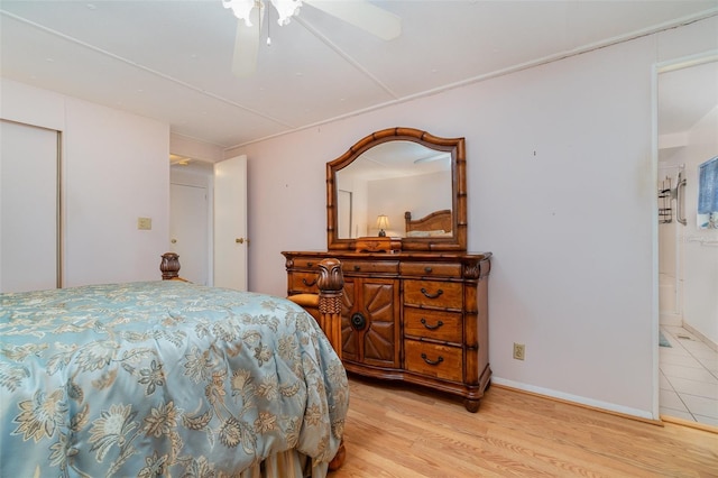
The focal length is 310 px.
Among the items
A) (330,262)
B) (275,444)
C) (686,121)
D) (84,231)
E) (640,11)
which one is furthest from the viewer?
(686,121)

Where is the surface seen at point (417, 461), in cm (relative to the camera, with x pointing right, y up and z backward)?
(28, -107, -150)

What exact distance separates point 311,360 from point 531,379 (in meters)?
1.76

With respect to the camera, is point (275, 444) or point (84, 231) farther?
point (84, 231)

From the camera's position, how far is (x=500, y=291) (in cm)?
228

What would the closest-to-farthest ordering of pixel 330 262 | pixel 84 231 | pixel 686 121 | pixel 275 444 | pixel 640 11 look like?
pixel 275 444
pixel 330 262
pixel 640 11
pixel 84 231
pixel 686 121

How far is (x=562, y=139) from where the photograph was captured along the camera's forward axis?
2086 mm

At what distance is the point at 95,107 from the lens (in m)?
2.76

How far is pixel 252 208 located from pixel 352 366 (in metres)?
2.32

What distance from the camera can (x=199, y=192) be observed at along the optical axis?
5023mm

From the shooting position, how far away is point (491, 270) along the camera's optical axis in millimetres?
2318

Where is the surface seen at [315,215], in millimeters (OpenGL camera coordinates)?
(-447, 238, -3236)

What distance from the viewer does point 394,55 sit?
2.05m

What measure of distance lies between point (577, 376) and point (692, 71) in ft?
7.76

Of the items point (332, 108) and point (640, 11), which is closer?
point (640, 11)

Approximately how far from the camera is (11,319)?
101 cm

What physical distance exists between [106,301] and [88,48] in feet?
5.66

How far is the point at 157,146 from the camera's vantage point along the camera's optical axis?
3.15 m

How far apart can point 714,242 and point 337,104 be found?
3748 mm

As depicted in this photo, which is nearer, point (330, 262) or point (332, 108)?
point (330, 262)

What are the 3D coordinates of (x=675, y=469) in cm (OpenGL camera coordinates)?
(145, -106, -143)

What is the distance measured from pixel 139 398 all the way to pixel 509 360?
2248 millimetres

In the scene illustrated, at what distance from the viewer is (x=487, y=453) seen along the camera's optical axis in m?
1.55
